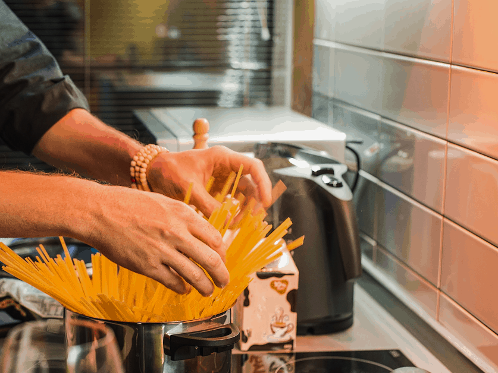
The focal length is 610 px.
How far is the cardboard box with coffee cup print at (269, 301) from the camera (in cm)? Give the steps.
Opposite edges: (285, 252), (282, 349)
Real size ≈ 14.0 cm
Apparent size = sqrt((285 - 282)^2 + (349 - 252)^2) = 97 px
Depth = focal length * real size / apparent size = 610 * 14.0 / 97 = 88.0 cm
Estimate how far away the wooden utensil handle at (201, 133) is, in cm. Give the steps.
Opposite edges: (200, 118), (200, 149)
Real size ≈ 4.7 cm
Apparent size = 149 - 118 = 31 px
Depth = focal length * real size / apparent size = 610 * 4.7 / 31 = 92.5 cm
